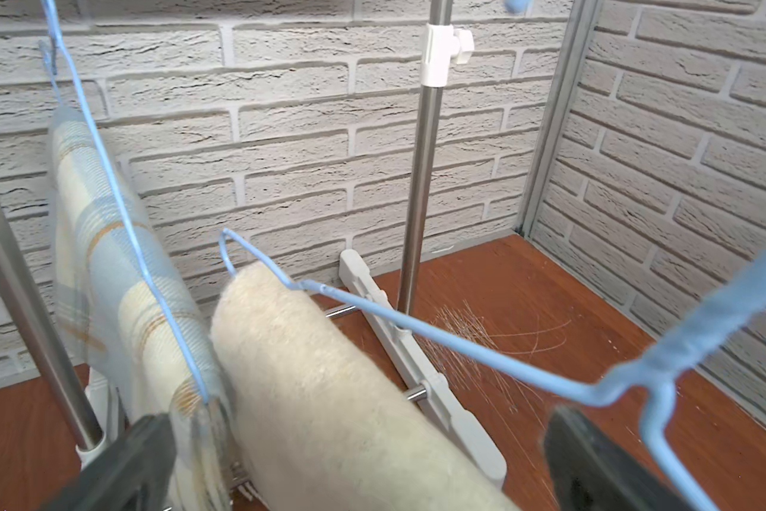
Is the separation between the draped scarf at x=325, y=386 and the tool tip below 2 inches? Answer: no
Should the TCP slide left or right to align with the plaid scarf at x=110, y=232? Answer: left
Would the gripper still be short of the plaid scarf at x=110, y=232 after advancing 4 inches in the direction it points? Answer: yes
